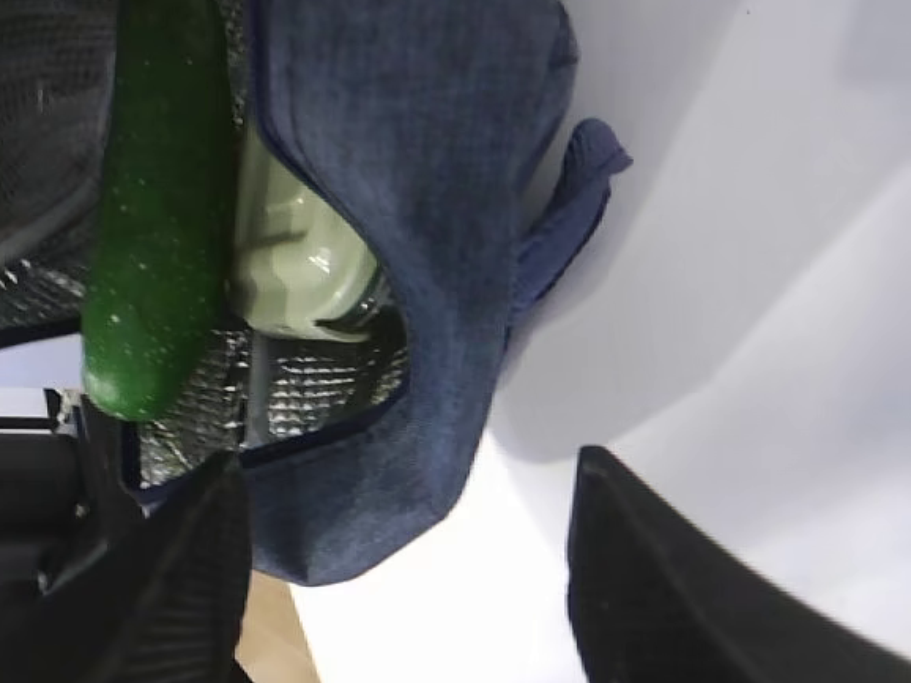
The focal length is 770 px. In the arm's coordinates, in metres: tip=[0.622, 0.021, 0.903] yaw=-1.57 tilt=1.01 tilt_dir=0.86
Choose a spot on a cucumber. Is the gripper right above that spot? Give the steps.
Cucumber: at (152, 308)
Spot straight below the gripper: (765, 482)
Gap right in the picture ≈ -0.136 m
Gap up in the picture ≈ 0.054 m
Picture right, in the arm's axes = (cos(yaw), sin(yaw)) = (cos(-1.57), sin(-1.57)) = (0.001, -1.000)
Picture up, in the arm's axes = (-sin(yaw), cos(yaw)) = (1.000, 0.001)
Move = gap right × picture right + gap up × picture up = -0.136 × (0.001, -1.000) + 0.054 × (1.000, 0.001) = (0.054, 0.136) m
Goal = tip + move = (0.622, 0.021) + (0.054, 0.136) = (0.676, 0.157) m
Length of the move = √(0.054² + 0.136²) = 0.146 m
Lined up (within 0.02 m)? 0.146 ≥ 0.02, so no
